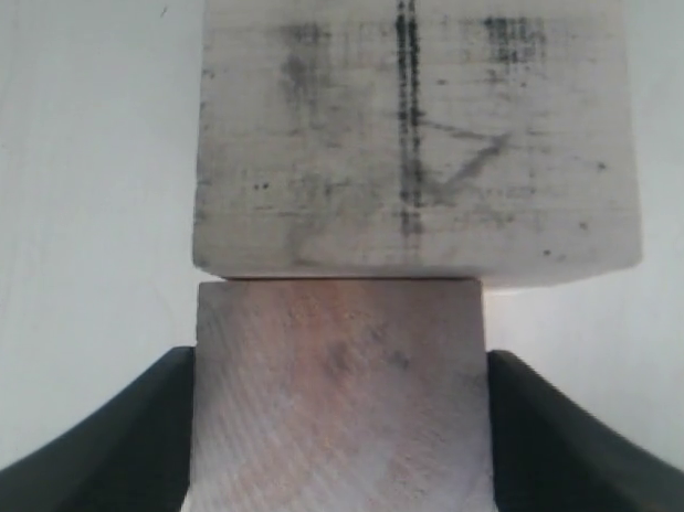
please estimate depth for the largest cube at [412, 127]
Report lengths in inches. Approximately 3.9in
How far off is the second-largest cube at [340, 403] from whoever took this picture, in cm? Approximately 10.0cm
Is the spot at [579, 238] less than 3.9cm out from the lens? No
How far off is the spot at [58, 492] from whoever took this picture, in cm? Approximately 6.7cm
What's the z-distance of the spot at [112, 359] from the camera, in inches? Approximately 7.0in
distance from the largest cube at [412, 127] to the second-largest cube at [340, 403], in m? Approximately 0.052m
